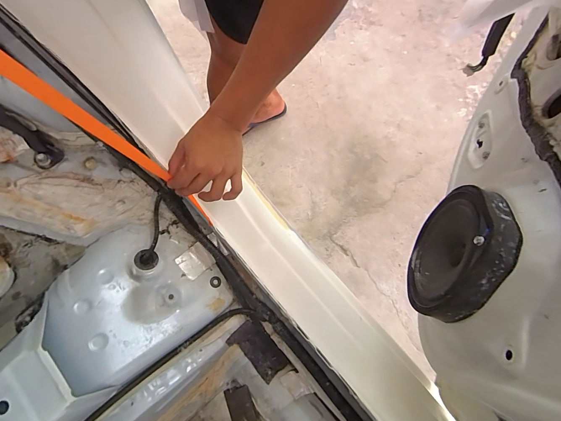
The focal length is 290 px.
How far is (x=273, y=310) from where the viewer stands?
521 mm

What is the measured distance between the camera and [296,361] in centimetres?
50.1

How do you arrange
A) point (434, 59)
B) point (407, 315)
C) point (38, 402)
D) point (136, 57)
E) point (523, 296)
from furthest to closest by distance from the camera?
point (434, 59) > point (407, 315) > point (136, 57) > point (38, 402) > point (523, 296)

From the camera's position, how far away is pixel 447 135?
101.7 centimetres

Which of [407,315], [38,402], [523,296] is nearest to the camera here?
[523,296]

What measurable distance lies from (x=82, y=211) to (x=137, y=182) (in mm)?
96

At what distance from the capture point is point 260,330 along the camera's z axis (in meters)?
0.570

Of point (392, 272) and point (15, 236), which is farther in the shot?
point (392, 272)

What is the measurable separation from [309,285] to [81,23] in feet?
1.675

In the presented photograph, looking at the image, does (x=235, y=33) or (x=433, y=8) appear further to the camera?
(x=433, y=8)

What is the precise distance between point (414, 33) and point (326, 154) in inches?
26.61

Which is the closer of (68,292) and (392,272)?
(68,292)

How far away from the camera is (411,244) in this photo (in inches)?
35.98

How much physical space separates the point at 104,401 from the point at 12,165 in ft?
1.262

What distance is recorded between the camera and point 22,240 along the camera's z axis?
0.476 metres

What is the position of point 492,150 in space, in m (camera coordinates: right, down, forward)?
(0.320, -0.090, 0.438)

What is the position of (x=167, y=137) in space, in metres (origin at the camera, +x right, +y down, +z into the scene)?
(-0.179, -0.115, 0.459)

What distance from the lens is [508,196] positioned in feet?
1.039

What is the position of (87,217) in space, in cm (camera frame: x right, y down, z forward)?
(-32.1, 1.2, 48.4)

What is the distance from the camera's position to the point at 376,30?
1098mm

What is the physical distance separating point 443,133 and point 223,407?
105.6 cm

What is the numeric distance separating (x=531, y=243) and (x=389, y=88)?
98.8cm

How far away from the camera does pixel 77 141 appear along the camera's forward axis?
1.562ft
